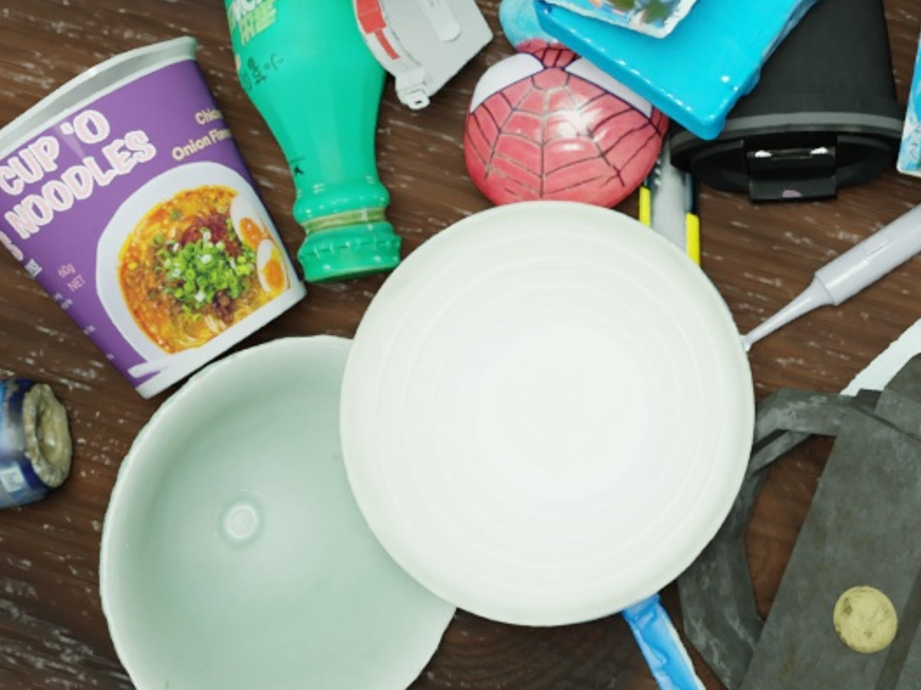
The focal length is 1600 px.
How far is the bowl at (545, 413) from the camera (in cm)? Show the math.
Edge pixels: (545, 201), (545, 627)
True span ≈ 18.6 cm
Span in pixels = 627 - 201 = 426 px
Depth = focal length · true span / span in pixels = 1600 · 18.6 / 426 = 69.9 cm
